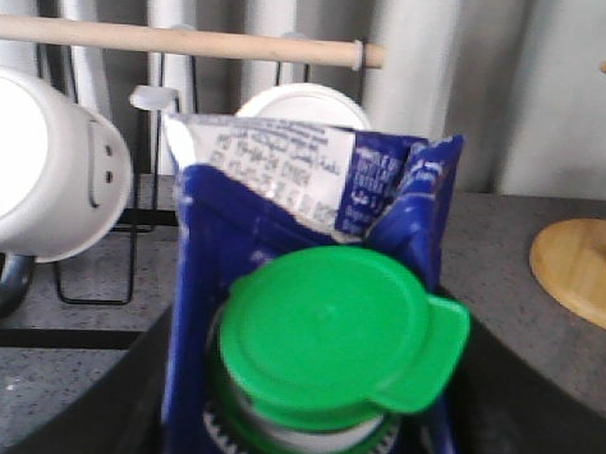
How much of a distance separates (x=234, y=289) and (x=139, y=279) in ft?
1.185

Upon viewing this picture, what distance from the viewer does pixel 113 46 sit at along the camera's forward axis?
0.352 m

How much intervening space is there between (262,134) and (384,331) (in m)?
0.036

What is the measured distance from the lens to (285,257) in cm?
9.1

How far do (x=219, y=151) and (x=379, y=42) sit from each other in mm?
425

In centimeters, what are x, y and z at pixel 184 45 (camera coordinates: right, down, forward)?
(-6.6, -10.2, 34.7)

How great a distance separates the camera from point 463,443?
0.087 metres

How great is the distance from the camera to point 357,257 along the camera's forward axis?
0.089 meters

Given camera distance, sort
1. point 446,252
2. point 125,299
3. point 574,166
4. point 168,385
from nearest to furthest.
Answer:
point 168,385, point 125,299, point 446,252, point 574,166

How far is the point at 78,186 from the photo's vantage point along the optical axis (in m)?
0.306

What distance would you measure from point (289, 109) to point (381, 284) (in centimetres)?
22.4

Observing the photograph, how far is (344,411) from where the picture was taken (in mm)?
78

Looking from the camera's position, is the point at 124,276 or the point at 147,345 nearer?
the point at 147,345

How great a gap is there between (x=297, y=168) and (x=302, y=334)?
1.10 inches

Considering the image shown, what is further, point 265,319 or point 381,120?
point 381,120

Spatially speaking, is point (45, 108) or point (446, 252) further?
point (446, 252)

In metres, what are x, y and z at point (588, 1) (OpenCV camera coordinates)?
(0.219, -0.172, 0.464)

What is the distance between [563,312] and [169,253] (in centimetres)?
28.0

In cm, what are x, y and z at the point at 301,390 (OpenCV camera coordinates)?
(0.0, 2.0, 7.8)

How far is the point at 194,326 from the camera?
3.38 inches

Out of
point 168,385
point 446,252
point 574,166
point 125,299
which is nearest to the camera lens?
point 168,385

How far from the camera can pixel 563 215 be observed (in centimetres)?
54.0

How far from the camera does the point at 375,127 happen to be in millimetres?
516
